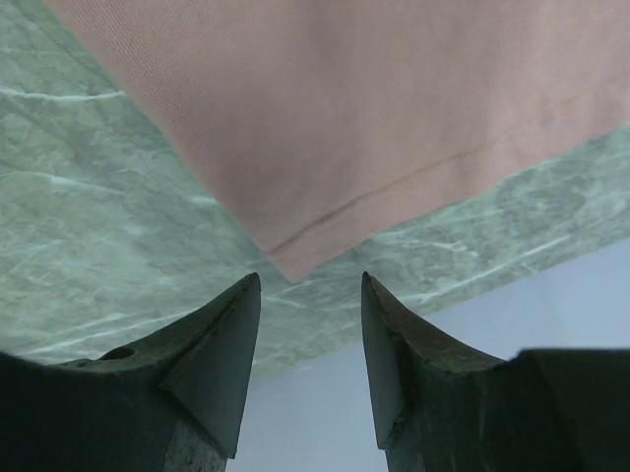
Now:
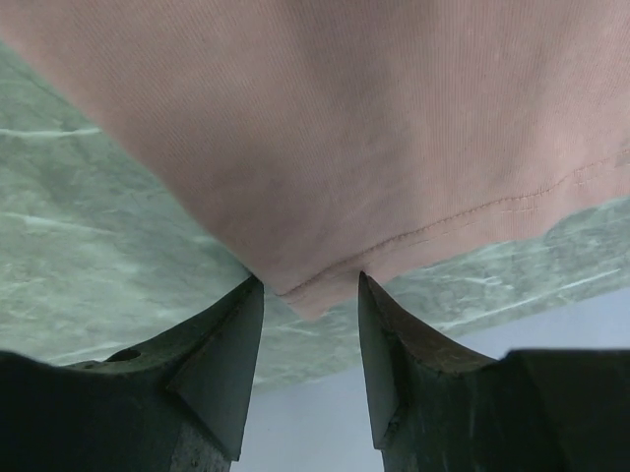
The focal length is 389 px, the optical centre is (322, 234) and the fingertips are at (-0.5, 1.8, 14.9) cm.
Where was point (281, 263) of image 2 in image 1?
[266, 218]
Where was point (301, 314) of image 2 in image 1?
[286, 273]
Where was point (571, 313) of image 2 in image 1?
[537, 284]
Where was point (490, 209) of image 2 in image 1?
[441, 168]
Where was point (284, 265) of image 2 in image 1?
[270, 221]
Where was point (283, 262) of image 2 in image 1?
[268, 217]
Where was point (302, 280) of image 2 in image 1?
[286, 238]
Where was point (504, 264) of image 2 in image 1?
[465, 227]
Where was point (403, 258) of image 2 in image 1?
[371, 217]
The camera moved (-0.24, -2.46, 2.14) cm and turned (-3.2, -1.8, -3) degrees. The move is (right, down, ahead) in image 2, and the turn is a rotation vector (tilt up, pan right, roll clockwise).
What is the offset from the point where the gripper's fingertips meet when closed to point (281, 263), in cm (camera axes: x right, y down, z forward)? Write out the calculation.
Match in image 1: (266, 218)
Lens distortion: small
With the camera's turn undone = (266, 218) rotated by (3.2, 1.8, 3) degrees = (280, 194)
Parallax in y = 194 - 263 = -69 px
Pixels from centre = 194 - 234 = -40 px
Depth = (focal length * move down - pixels from centre * move ahead) / parallax = (389 * (-2.46) - (-40) * 2.14) / (-69) = (-956.94 - (-85.6)) / (-69) = -871.34 / (-69) = 12.6 cm
Right of the camera = (x - centre x) * depth / focal length = (281 - 322) * 12.6 / 389 = -1.3 cm
Down from the camera = (y - centre y) * depth / focal length = (263 - 234) * 12.6 / 389 = 0.9 cm
From the fingertips = (right, down, depth) - fingertips = (-1.3, 0.9, 12.6) - (-0.5, 1.8, 14.9) = (-0.8, -0.9, -2.3) cm
Is that point where the fingertips would close? no
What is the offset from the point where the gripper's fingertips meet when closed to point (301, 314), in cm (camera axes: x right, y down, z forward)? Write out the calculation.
Match in image 1: (286, 273)
Lens distortion: small
With the camera's turn undone = (286, 273) rotated by (3.2, 1.8, 3) degrees = (297, 249)
Parallax in y = 249 - 314 = -65 px
Pixels from centre = 249 - 234 = 15 px
Depth = (focal length * move down - pixels from centre * move ahead) / parallax = (389 * (-2.46) - 15 * 2.14) / (-65) = (-956.94 - 32.1) / (-65) = -989.04 / (-65) = 15.2 cm
Right of the camera = (x - centre x) * depth / focal length = (301 - 322) * 15.2 / 389 = -0.8 cm
Down from the camera = (y - centre y) * depth / focal length = (314 - 234) * 15.2 / 389 = 3.1 cm
From the fingertips = (right, down, depth) - fingertips = (-0.8, 3.1, 15.2) - (-0.5, 1.8, 14.9) = (-0.3, 1.3, 0.3) cm
Is that point where the fingertips would close? maybe
